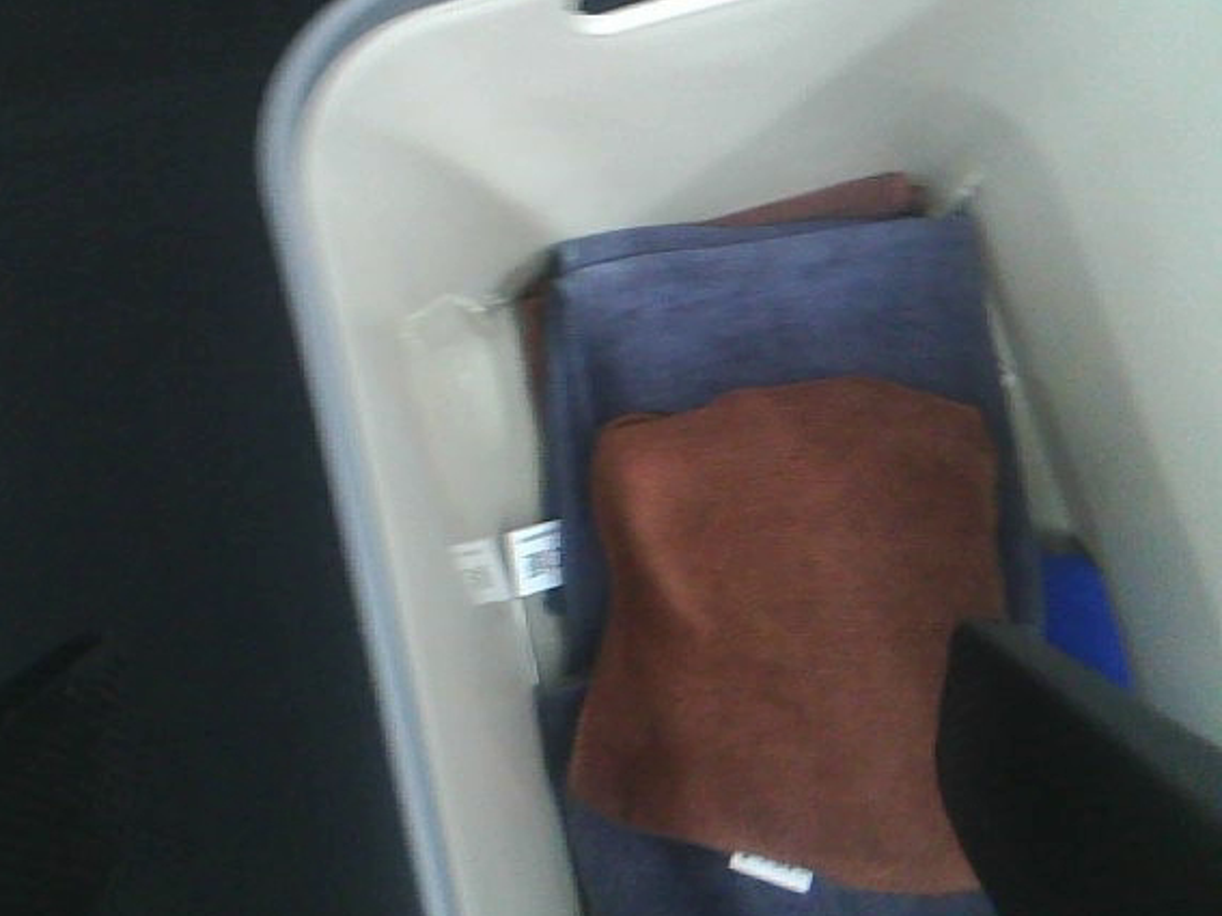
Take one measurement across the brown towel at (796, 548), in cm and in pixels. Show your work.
True size: about 14.8 cm
Endpoints: (772, 855), (810, 383)
Size in pixels = sqrt((810 - 772)^2 + (855 - 383)^2) = 474 px
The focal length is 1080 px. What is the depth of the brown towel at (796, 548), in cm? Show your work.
Distance = focal length * true size / size in pixels = 1080 * 14.8 / 474 = 33.7 cm
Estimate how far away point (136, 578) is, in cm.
44.5
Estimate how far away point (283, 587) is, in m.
0.441
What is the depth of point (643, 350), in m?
0.419
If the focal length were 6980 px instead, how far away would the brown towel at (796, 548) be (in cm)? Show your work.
Distance = focal length * true size / size in pixels = 6980 * 14.8 / 474 = 217.9 cm
